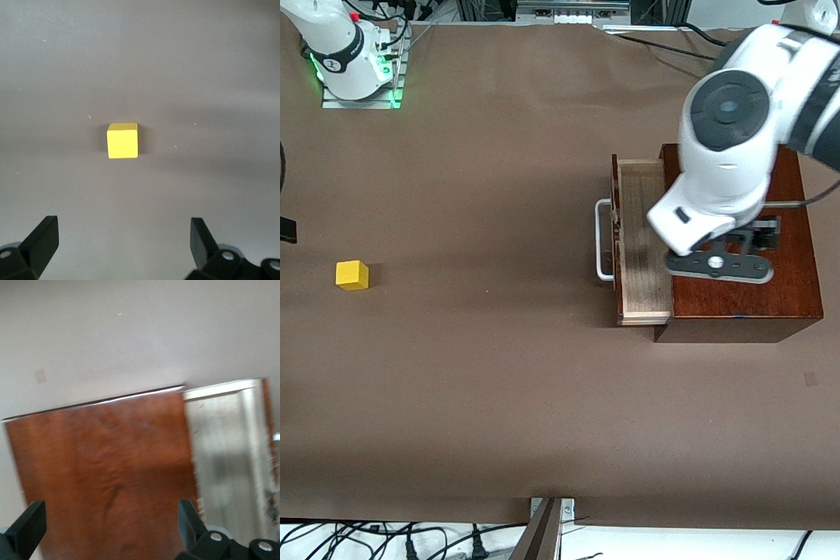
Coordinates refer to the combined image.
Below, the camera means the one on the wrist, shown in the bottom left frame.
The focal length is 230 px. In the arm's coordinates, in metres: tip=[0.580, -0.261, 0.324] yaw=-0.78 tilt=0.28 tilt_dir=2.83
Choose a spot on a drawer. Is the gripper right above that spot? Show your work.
Drawer: at (227, 455)
Where the gripper would land: (143, 451)
Error right in the image ≈ 0.114 m
Error up in the image ≈ -0.032 m
Image right, in the arm's axes = (cos(yaw), sin(yaw)) = (cos(-0.78), sin(-0.78)) = (0.711, -0.703)
Image up, in the arm's axes = (-sin(yaw), cos(yaw)) = (0.703, 0.711)
Move = error right · image right + error up · image up = 0.114 · (0.711, -0.703) + (-0.032) · (0.703, 0.711) = (0.059, -0.103) m
Goal = tip + move = (0.580, -0.261) + (0.059, -0.103) = (0.639, -0.364) m
Distance to move = √(0.059² + (-0.103)²) = 0.119 m
Lined up (within 0.02 m)? 0.119 ≥ 0.02, so no
